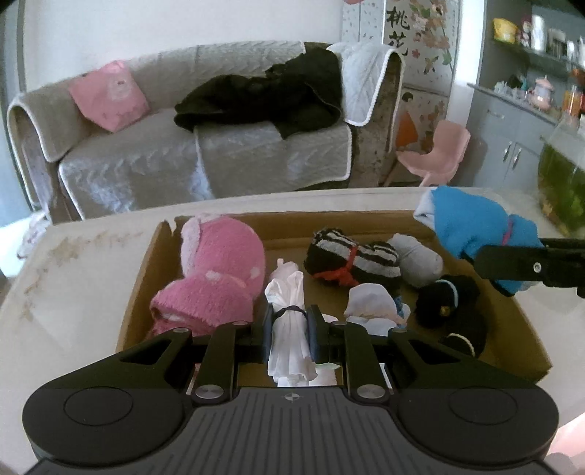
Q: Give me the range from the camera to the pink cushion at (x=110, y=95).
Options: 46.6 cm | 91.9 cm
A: 91.9 cm
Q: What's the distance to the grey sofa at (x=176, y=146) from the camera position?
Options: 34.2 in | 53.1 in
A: 34.2 in
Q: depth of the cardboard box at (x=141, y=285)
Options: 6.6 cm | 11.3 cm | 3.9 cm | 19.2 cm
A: 19.2 cm
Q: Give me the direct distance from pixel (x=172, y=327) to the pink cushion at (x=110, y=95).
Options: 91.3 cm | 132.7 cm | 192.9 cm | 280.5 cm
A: 132.7 cm
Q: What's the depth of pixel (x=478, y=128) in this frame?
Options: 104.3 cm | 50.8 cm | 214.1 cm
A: 104.3 cm
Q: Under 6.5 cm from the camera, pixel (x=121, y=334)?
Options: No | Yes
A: No
